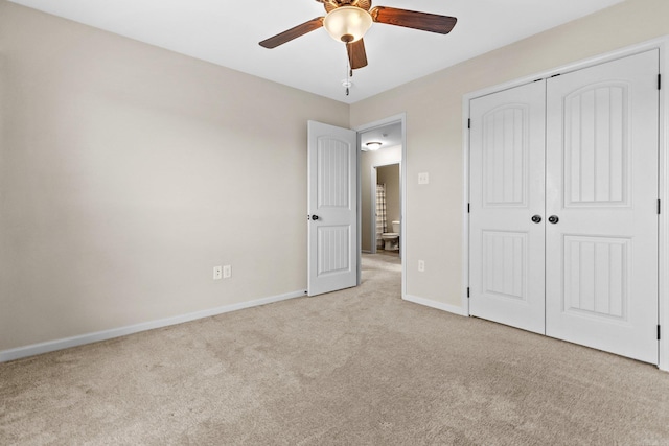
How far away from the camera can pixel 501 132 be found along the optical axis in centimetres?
284

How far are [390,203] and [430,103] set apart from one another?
5.58m

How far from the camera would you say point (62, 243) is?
2.39 meters

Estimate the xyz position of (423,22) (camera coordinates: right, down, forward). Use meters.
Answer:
(0.51, -1.16, 1.82)

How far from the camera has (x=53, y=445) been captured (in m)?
1.38

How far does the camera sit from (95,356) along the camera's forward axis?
2248 millimetres

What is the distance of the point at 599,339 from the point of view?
234cm

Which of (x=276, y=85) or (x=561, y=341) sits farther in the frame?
(x=276, y=85)

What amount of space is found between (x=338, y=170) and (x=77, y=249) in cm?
272

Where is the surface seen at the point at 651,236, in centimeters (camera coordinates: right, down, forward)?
(212, 9, 211)

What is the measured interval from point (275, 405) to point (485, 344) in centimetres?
167

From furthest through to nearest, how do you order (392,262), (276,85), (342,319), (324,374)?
(392,262), (276,85), (342,319), (324,374)

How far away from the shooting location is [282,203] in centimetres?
369

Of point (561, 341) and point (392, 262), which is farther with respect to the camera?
point (392, 262)

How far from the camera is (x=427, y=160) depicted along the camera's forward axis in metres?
3.43

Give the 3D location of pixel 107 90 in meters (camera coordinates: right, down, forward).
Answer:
(-1.84, -1.07, 2.56)

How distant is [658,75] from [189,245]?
3815 millimetres

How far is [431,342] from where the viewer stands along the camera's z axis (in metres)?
2.48

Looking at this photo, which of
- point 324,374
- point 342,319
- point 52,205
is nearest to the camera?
point 324,374

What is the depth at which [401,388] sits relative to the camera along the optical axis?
6.00ft

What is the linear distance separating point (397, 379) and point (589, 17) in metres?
2.94

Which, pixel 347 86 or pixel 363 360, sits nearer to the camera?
pixel 363 360

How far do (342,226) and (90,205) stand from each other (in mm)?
2588
